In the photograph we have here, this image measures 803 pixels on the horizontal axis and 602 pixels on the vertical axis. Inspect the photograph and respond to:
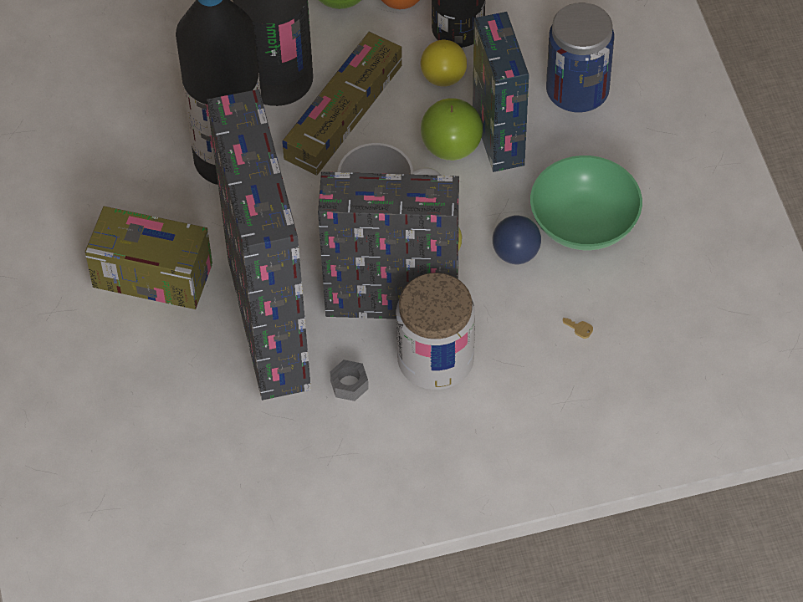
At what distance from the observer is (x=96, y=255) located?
274.3 centimetres

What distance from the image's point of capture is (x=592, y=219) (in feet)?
9.327

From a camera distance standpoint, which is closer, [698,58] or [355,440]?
[355,440]

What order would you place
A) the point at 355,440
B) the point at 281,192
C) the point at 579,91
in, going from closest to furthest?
the point at 281,192 < the point at 355,440 < the point at 579,91

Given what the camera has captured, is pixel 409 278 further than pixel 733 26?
No

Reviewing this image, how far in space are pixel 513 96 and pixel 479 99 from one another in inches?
4.14

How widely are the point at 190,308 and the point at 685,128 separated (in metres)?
0.638

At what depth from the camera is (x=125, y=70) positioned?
298.1cm

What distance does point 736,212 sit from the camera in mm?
2850

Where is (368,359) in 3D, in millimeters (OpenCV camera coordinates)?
(-37, 67, 2746)

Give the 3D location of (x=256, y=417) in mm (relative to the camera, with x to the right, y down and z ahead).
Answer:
(-162, 130, 2706)

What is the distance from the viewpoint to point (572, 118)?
293.0cm

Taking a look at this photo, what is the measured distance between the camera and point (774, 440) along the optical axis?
105.54 inches

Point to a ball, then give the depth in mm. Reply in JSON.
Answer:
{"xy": [516, 239], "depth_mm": 2770}

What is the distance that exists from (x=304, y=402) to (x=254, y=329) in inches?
6.09

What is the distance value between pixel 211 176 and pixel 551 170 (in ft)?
1.322

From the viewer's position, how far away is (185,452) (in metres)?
2.682

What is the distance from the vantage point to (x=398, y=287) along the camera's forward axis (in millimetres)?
2719
